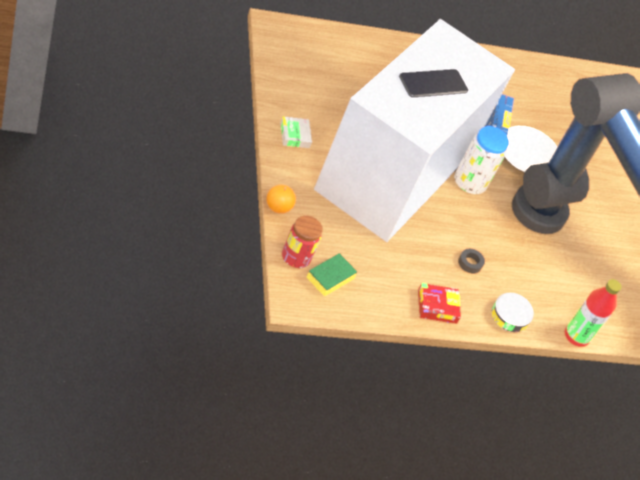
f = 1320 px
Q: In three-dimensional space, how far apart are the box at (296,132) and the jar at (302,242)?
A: 0.38 m
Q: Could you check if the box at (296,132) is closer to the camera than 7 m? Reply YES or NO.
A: YES
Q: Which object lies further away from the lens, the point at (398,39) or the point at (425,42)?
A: the point at (398,39)
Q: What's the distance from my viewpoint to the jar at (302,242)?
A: 2.69 m
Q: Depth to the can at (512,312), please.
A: 2.80 m
